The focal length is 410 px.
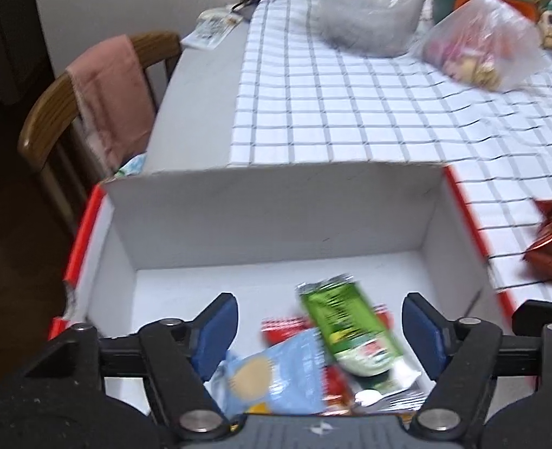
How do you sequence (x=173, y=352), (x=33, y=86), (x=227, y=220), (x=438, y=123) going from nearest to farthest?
(x=173, y=352) < (x=227, y=220) < (x=438, y=123) < (x=33, y=86)

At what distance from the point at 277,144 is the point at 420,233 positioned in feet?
0.72

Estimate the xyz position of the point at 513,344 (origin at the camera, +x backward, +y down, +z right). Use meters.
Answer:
(-0.084, 0.031, 0.057)

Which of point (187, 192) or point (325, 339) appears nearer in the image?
point (325, 339)

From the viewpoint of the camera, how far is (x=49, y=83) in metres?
2.29

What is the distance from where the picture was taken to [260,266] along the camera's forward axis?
1.212 ft

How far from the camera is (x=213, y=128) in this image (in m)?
0.52

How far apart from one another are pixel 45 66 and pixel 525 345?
10.207 feet

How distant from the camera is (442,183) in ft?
1.00

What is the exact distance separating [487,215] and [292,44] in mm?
499

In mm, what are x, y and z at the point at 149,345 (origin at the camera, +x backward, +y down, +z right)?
(-92, 29, -31)

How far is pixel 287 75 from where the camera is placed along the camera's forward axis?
62.3 cm

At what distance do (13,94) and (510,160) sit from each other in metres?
2.78

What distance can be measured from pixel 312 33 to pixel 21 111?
217.4cm

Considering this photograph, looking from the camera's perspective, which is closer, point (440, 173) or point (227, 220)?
point (440, 173)

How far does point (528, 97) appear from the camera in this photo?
1.896 ft

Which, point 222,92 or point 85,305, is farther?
point 222,92

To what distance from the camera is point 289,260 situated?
0.37 m

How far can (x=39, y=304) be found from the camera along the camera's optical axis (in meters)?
1.19

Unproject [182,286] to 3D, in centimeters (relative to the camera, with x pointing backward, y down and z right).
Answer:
(-35.8, 5.6, -8.5)

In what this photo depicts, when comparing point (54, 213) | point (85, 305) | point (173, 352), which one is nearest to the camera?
point (173, 352)

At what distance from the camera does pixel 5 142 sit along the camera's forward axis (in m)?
1.87

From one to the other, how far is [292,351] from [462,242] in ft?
0.48
